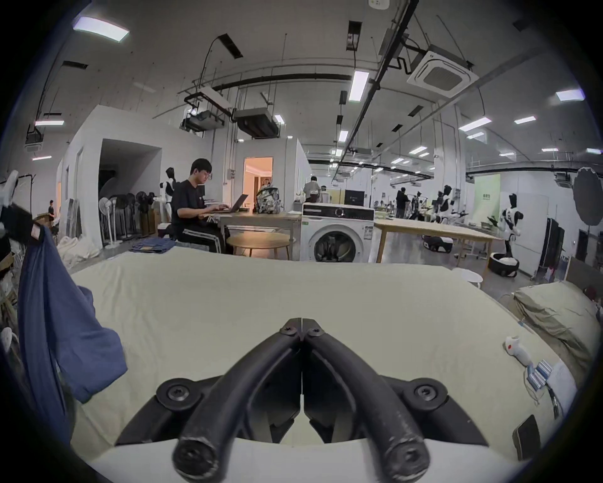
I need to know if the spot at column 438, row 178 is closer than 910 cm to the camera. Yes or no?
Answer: Yes.
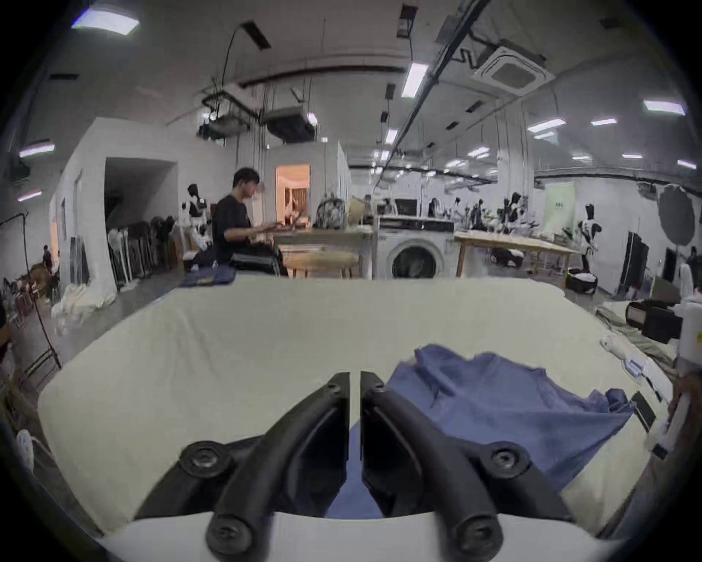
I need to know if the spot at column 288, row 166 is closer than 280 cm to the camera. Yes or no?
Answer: No.
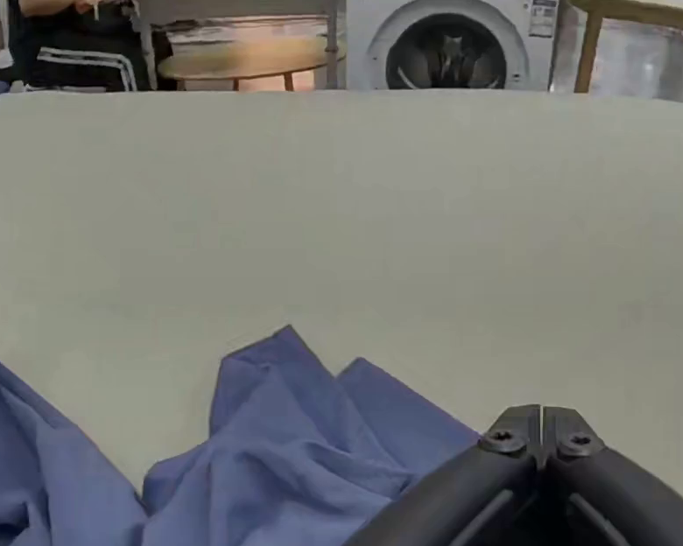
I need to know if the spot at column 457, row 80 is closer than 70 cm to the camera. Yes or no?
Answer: No.
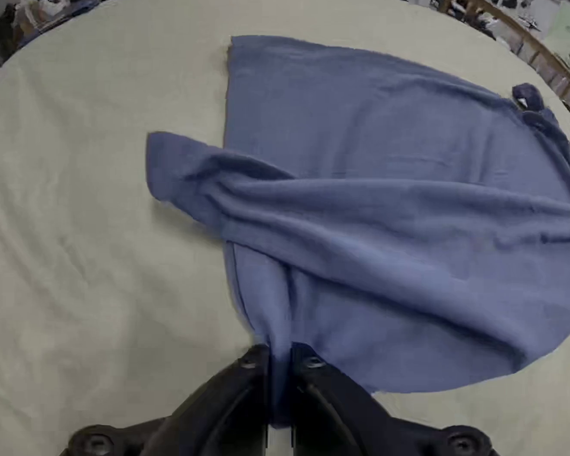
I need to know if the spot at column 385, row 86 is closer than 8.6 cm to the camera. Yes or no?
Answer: No.
